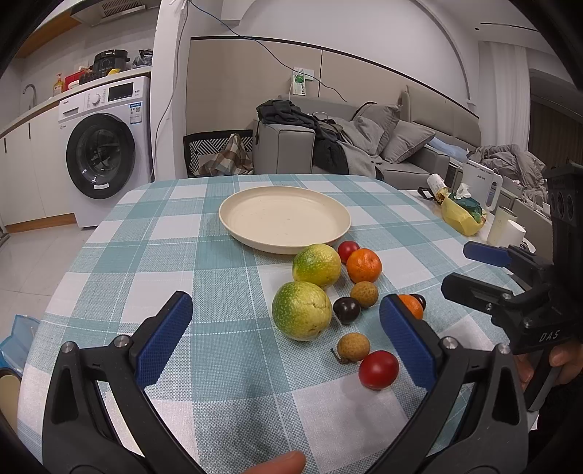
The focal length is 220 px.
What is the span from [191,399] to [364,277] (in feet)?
0.66

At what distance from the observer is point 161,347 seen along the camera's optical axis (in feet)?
0.23

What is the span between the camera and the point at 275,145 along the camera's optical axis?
39.77 inches

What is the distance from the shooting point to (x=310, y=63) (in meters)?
1.42

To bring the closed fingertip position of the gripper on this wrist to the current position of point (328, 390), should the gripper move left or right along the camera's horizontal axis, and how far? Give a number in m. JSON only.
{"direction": "right", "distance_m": 0.033}

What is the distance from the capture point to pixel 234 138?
152.4cm

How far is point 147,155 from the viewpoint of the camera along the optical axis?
99.3 cm

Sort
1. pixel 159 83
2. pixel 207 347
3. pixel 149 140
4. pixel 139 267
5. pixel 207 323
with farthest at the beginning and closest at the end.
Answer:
pixel 149 140 → pixel 159 83 → pixel 139 267 → pixel 207 323 → pixel 207 347

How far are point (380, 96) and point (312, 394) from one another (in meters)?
2.24

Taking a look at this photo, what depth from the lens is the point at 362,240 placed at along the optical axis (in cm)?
32.6

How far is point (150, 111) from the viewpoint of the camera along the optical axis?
883 millimetres

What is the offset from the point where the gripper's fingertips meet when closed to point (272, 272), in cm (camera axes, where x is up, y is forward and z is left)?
(-1.5, 12.4, 1.4)

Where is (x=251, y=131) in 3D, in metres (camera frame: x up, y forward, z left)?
(0.736, 1.582, 0.259)

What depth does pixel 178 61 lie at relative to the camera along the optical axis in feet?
2.87

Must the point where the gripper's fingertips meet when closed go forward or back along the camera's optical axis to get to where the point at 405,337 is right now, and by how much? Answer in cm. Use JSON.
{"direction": "back", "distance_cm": 5.7}

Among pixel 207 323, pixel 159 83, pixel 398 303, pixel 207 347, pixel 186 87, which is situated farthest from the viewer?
pixel 186 87

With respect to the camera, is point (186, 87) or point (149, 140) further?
point (186, 87)

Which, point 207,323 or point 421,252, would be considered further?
point 421,252

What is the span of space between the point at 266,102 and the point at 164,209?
970 mm

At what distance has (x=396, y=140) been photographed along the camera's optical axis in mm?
1369

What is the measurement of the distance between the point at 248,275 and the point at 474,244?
257 mm

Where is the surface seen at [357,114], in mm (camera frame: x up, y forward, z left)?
(876, 1503, -558)

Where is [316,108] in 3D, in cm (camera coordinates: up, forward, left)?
(93.5, 155.3, -24.4)

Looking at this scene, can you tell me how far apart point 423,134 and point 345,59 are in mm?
915

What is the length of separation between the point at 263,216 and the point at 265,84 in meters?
1.52

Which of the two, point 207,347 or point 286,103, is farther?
point 286,103

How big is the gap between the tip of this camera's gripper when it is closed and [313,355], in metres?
0.08
